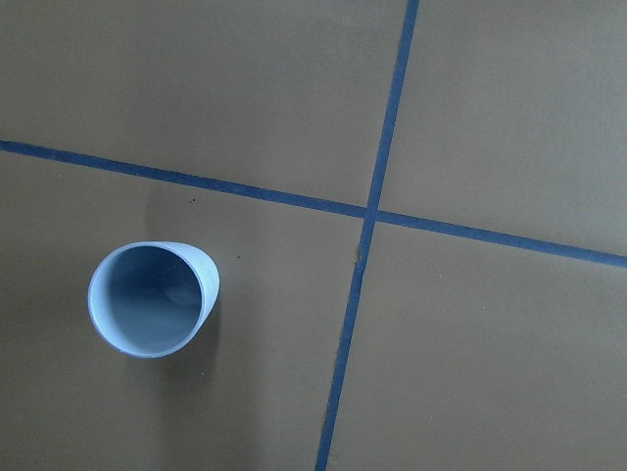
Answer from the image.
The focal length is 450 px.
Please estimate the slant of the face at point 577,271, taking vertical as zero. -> 90 degrees.
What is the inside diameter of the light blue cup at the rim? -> 7.2 centimetres.
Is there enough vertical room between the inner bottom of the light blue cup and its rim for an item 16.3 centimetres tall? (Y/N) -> N.
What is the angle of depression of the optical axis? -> 87 degrees.
